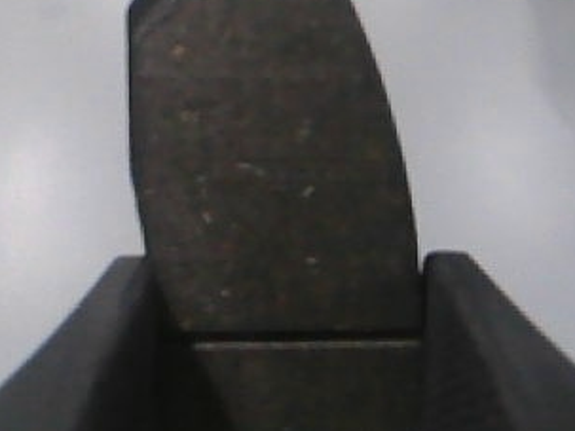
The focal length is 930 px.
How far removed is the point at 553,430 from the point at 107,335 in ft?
0.16

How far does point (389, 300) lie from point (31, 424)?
0.171ft

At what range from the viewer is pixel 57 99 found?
6.345ft

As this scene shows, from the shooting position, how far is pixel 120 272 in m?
0.13

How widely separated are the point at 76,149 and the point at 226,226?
172.8 cm

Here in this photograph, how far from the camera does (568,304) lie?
59.55 inches

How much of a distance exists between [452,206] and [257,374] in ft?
5.24

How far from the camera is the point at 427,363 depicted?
126 millimetres

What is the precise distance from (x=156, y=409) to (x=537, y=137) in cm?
182.2

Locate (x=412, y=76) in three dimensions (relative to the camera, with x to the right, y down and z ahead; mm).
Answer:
(275, -302, 2032)

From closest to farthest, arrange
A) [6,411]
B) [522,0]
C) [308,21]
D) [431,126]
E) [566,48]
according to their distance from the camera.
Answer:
1. [6,411]
2. [308,21]
3. [431,126]
4. [566,48]
5. [522,0]

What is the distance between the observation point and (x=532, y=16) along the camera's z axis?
2270 mm

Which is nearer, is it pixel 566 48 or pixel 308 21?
pixel 308 21

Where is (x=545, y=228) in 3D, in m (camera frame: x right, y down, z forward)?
(0.449, 0.022, 1.652)

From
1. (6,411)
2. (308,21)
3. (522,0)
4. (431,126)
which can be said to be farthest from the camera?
(522,0)

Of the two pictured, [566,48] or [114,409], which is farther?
[566,48]

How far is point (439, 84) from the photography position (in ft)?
6.61

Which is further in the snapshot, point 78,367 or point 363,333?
point 363,333

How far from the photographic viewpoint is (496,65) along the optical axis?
2.08 m

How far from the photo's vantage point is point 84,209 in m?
1.66

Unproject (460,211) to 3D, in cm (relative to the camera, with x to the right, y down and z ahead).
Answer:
(30.8, -0.7, 168.5)

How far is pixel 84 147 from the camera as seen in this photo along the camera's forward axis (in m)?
1.81

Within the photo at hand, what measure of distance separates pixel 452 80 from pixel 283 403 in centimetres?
196.1
